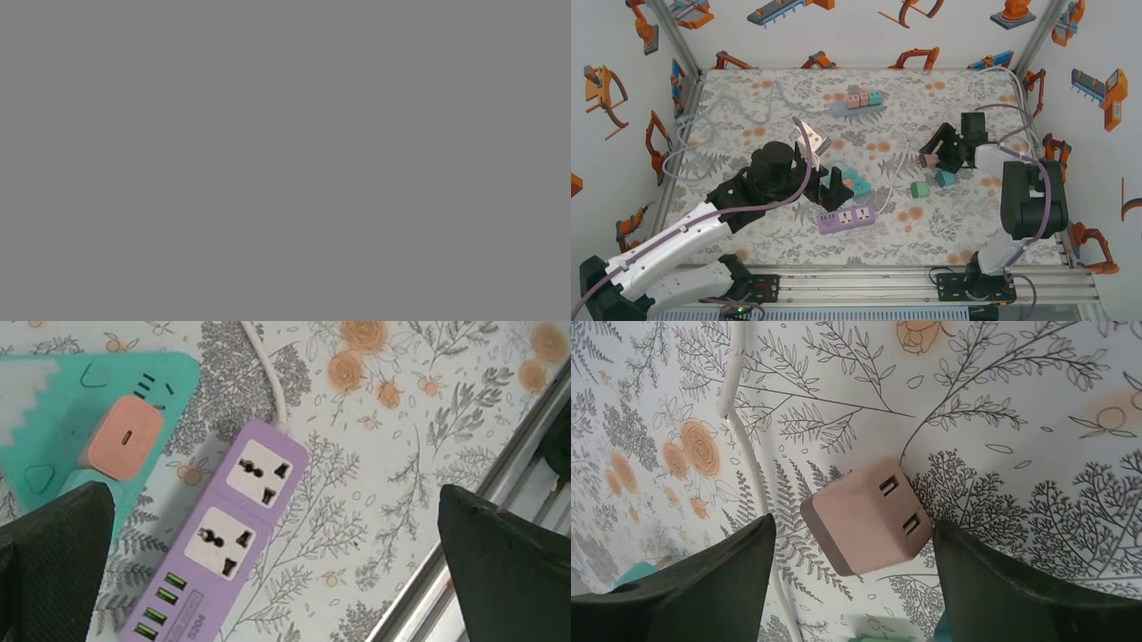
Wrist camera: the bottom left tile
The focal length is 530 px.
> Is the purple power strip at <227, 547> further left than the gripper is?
Yes.
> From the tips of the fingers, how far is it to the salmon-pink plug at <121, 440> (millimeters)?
144 mm.
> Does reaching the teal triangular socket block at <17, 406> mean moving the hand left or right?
Left.
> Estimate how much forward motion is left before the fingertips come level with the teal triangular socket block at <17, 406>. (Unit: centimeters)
11.2 cm.
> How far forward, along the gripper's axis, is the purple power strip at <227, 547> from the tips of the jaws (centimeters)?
6.7 cm.
